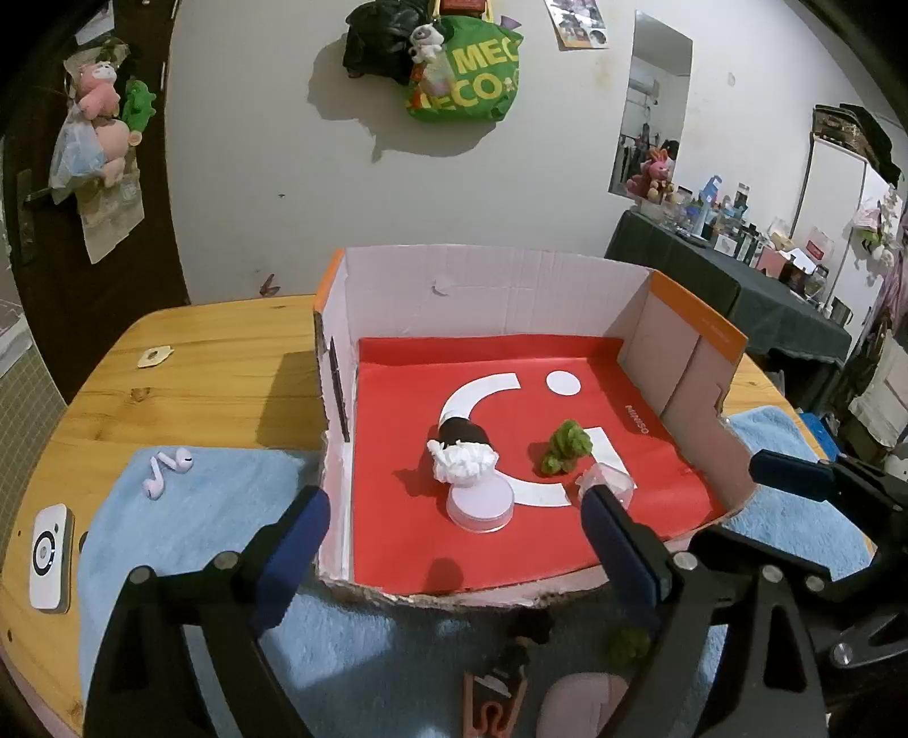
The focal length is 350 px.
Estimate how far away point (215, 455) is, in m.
0.214
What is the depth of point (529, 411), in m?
0.278
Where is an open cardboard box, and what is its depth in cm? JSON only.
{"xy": [488, 284], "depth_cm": 27.7}
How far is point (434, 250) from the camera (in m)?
0.252
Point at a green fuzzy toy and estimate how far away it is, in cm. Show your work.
Position in the image: (565, 445)
Opposite edges: (541, 474), (584, 431)
Size in the image = sqrt((584 - 541)^2 + (474 - 431)^2) = 61 px
True size: about 4.0 cm
Distance from the camera = focal length * true size / size in the image = 350 * 4.0 / 61 = 23.0 cm
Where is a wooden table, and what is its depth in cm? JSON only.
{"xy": [199, 386], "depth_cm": 27.6}
